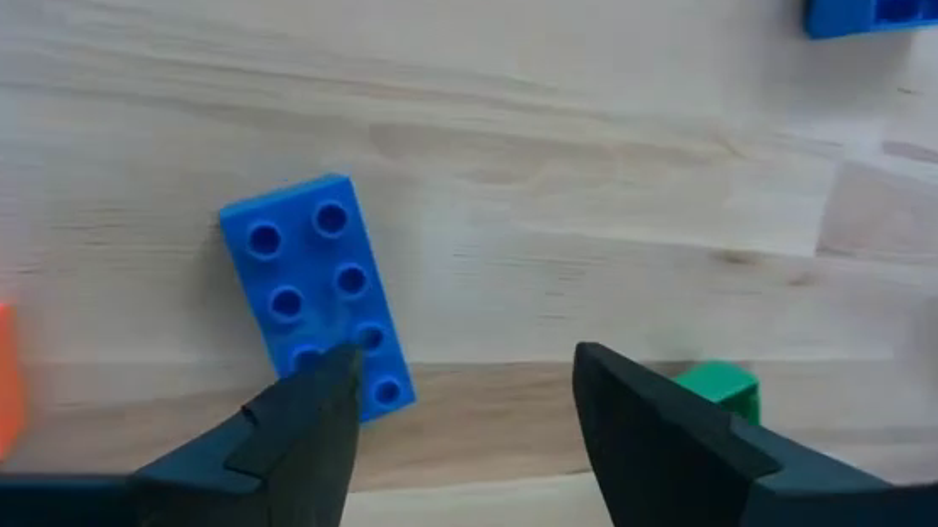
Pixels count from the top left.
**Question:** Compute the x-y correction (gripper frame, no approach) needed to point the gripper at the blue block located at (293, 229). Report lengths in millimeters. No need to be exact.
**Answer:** Left 42 millimeters, up 21 millimeters

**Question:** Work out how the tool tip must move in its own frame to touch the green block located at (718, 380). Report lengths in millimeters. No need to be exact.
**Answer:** Right 94 millimeters, down 47 millimeters, forward 75 millimeters

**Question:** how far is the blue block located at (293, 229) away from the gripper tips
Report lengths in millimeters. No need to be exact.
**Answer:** 56 millimeters

